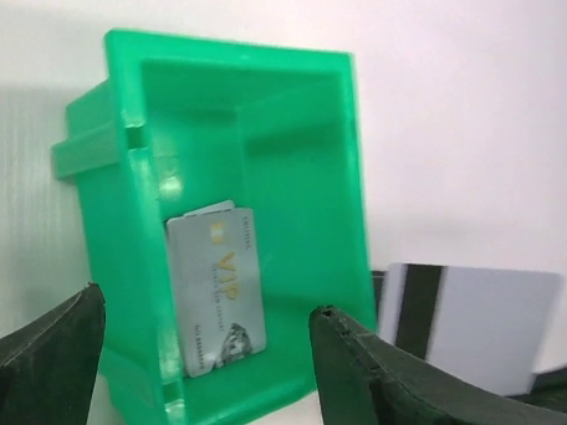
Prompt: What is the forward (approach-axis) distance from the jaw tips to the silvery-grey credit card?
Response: approximately 3.2 inches

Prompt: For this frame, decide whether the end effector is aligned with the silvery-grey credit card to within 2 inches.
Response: no

